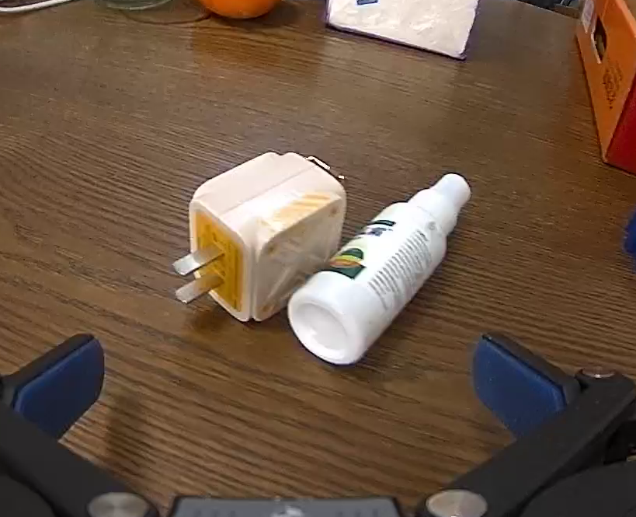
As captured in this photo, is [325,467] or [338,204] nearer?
[325,467]

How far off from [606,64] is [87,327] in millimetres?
329

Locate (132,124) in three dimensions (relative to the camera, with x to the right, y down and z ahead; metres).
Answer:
(-0.091, -0.065, 0.269)

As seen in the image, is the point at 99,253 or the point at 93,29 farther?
the point at 93,29

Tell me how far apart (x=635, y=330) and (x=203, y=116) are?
0.224m

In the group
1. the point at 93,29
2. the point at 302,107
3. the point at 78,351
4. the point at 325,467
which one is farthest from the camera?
the point at 93,29

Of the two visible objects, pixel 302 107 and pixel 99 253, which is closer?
pixel 99 253

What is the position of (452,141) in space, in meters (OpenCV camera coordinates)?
(0.070, -0.060, 0.293)

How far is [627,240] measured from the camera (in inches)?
9.81

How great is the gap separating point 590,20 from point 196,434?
1.350 feet

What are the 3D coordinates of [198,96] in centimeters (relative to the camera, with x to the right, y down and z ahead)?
(-6.3, -8.5, 29.4)

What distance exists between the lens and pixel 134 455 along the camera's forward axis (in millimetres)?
155

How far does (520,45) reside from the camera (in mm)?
410

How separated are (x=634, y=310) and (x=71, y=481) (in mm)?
228

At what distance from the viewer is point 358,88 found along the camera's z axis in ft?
1.054

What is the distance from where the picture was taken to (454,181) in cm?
23.2

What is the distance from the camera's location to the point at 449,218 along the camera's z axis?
0.216 meters

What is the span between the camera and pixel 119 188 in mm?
235

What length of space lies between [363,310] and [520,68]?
0.281 metres

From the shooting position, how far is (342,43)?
363mm

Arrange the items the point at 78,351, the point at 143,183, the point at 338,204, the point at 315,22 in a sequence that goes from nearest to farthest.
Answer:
the point at 78,351 → the point at 338,204 → the point at 143,183 → the point at 315,22

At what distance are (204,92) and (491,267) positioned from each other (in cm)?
17.4

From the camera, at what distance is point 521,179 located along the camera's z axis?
278mm
